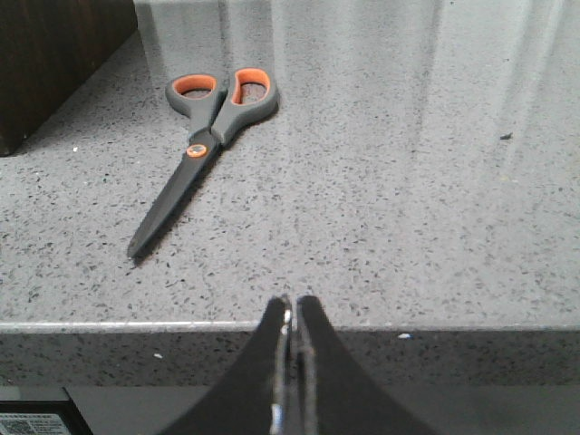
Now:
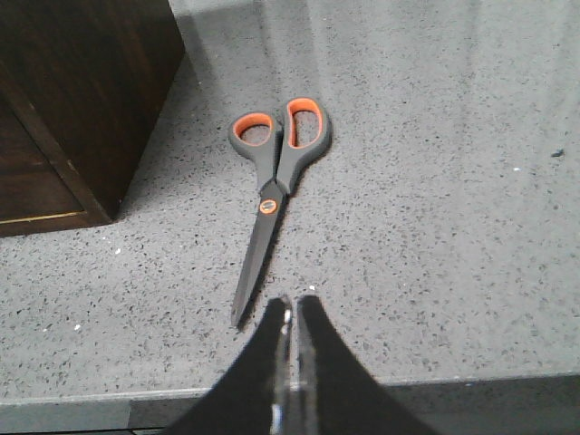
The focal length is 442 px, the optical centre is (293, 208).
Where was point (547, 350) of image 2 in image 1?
[493, 302]
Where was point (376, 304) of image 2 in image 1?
[305, 249]
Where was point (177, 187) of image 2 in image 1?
[96, 131]
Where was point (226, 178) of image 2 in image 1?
[154, 129]
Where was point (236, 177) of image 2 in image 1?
[166, 128]
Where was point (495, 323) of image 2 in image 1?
[436, 274]
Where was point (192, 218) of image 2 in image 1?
[106, 159]
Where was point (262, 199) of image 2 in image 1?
[191, 144]
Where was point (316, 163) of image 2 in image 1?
[258, 125]
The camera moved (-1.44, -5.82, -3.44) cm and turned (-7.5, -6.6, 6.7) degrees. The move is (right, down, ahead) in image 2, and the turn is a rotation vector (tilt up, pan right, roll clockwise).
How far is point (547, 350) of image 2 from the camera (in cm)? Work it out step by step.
In image 1: (493, 302)
Lens distortion: small
Corrected for the turn = (493, 302) rotated by (7.5, 6.6, -6.7) degrees = (561, 219)
Parallax in y = 219 - 350 = -131 px
Pixels from centre = 219 - 208 = 11 px
Depth = (focal length × move down - pixels from centre × move ahead) / parallax = (442 × (-5.82) - 11 × (-3.44)) / (-131) = (-2572.44 - (-37.84)) / (-131) = -2534.6 / (-131) = 19.3 cm
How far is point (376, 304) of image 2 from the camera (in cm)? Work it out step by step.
In image 1: (305, 249)
Lens distortion: small
Corrected for the turn = (305, 249) rotated by (7.5, 6.6, -6.7) degrees = (358, 187)
Parallax in y = 187 - 304 = -117 px
Pixels from centre = 187 - 208 = -21 px
Depth = (focal length × move down - pixels from centre × move ahead) / parallax = (442 × (-5.82) - (-21) × (-3.44)) / (-117) = (-2572.44 - 72.24) / (-117) = -2644.68 / (-117) = 22.6 cm
